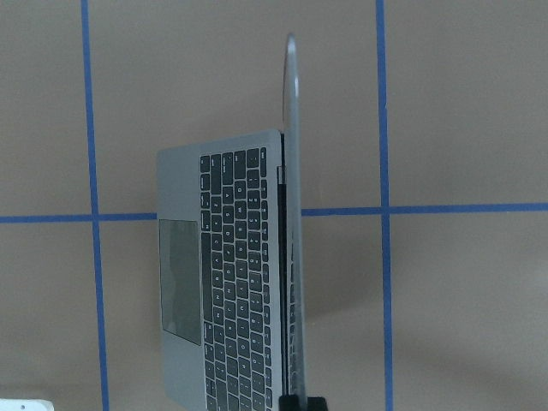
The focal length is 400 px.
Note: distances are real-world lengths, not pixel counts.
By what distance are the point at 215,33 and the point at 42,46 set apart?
0.831 feet

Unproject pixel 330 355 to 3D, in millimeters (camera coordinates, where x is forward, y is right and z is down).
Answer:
(524, 74, 196)

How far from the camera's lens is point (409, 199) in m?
0.51

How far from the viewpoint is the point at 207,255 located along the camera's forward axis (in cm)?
41.9

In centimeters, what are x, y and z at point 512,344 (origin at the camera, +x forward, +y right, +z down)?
(49.9, 30.0, 17.3)

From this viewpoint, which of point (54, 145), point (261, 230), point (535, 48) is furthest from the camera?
point (54, 145)

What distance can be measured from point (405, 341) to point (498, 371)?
4.76 inches

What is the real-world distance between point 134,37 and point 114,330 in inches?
16.18

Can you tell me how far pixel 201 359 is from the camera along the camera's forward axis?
17.09 inches

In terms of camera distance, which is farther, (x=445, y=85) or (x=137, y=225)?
(x=137, y=225)

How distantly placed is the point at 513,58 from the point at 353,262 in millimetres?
320

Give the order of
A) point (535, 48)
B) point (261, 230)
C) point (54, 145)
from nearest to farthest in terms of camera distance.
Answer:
point (261, 230) → point (535, 48) → point (54, 145)

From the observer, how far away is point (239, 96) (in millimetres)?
529

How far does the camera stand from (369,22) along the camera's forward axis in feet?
1.66

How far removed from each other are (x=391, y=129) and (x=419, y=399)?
35.1cm

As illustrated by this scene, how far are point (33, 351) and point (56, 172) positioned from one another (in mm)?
266

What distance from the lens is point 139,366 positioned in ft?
1.85

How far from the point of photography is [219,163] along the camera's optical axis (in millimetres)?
402

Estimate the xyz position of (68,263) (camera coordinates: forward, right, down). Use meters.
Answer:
(0.571, -0.295, 0.081)

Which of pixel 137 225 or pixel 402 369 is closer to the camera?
pixel 402 369

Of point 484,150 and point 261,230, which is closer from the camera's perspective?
point 261,230

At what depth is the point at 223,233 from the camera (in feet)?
1.31

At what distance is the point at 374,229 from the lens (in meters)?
0.51
